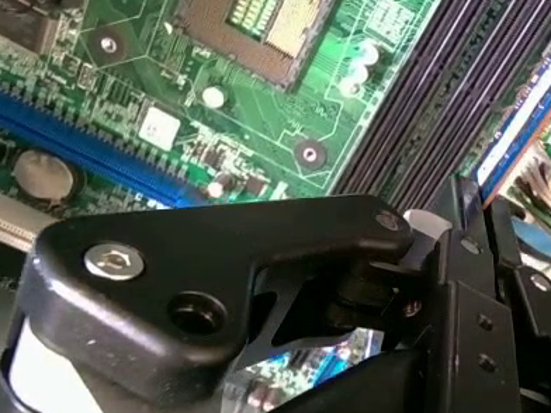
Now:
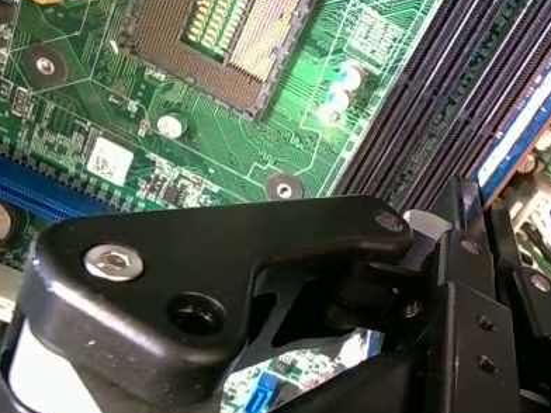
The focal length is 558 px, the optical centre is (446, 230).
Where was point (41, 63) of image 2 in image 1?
[105, 43]
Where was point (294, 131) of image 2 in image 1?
[319, 101]
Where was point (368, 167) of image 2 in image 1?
[382, 134]
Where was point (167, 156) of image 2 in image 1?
[209, 124]
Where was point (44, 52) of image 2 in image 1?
[108, 33]
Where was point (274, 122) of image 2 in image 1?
[302, 94]
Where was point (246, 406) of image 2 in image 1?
hidden
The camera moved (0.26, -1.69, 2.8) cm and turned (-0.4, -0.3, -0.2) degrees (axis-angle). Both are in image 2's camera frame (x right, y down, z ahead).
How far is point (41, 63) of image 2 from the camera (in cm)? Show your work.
Same point in image 1: (105, 43)
Lens distortion: too large to triangulate
Depth ≈ 15.9 cm
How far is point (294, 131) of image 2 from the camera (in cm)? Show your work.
Same point in image 1: (319, 101)
Lens distortion: small
With the camera's turn undone = (319, 101) rotated by (0.4, 0.3, 0.2) degrees = (322, 97)
Disparity in y = 97 - 131 = -34 px
Pixels from centre = 97 - 230 = -133 px
Depth = (focal length · move down - pixels from centre · move ahead) / disparity = (558 · (-1.69) - (-133) · 2.8) / (-34) = (-943.02 - (-372.4)) / (-34) = -570.62 / (-34) = 16.8 cm
